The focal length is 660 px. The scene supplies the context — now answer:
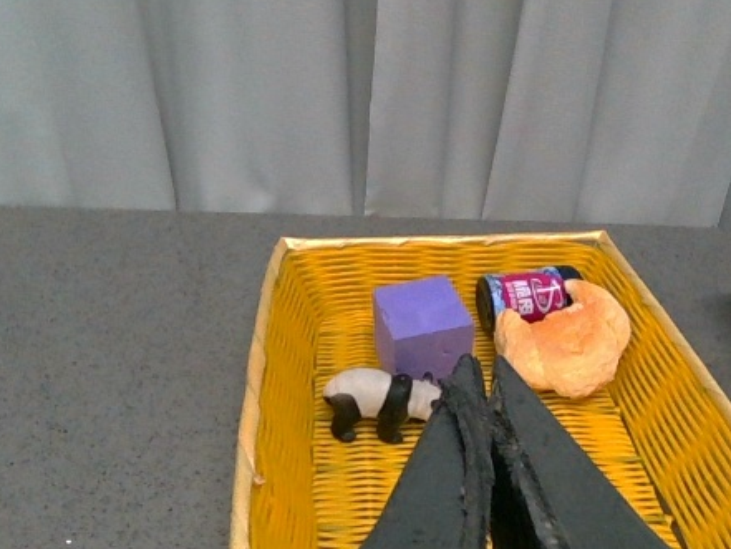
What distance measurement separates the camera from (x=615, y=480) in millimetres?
413

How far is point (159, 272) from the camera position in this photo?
1.989 ft

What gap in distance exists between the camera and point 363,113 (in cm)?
64.4

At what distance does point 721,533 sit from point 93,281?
51.6cm

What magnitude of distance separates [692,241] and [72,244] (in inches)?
24.46

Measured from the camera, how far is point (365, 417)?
1.417 feet

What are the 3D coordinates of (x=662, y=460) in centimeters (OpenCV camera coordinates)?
(18.9, 11.9, 41.1)

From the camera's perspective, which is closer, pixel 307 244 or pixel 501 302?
pixel 501 302

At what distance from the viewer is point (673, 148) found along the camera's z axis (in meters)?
0.643

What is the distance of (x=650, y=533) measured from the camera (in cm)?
6.4

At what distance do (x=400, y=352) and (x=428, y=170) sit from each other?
0.273m

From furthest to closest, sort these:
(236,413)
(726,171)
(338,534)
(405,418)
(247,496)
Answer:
(726,171) → (236,413) → (405,418) → (338,534) → (247,496)

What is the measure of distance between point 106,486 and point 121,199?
356 millimetres

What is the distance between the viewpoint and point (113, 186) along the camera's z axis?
68.3 cm

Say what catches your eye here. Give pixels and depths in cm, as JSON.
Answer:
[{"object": "yellow tray", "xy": [289, 480], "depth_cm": 37.8}]

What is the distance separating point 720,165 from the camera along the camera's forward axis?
2.170 feet

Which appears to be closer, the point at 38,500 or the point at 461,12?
the point at 38,500

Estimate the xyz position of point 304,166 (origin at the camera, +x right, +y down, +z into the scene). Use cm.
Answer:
(-6.0, -10.8, 66.4)
